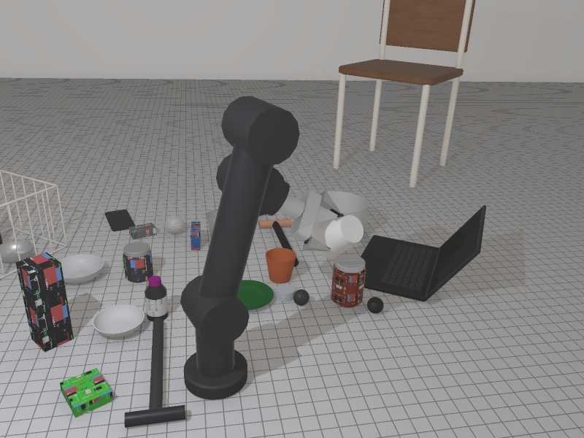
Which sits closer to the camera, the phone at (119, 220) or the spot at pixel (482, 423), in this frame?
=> The spot at pixel (482, 423)
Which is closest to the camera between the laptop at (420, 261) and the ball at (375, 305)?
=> The ball
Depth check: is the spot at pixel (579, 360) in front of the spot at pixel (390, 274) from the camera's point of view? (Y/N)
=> Y
